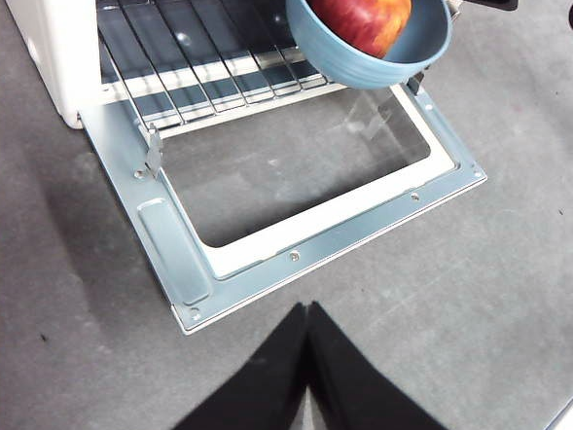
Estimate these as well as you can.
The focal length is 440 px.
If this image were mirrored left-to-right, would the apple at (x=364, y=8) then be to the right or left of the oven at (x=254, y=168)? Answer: Left
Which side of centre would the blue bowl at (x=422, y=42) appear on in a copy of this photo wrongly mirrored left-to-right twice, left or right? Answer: Right
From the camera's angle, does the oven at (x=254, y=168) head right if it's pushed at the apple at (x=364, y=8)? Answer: Yes
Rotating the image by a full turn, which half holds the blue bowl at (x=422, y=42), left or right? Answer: Right
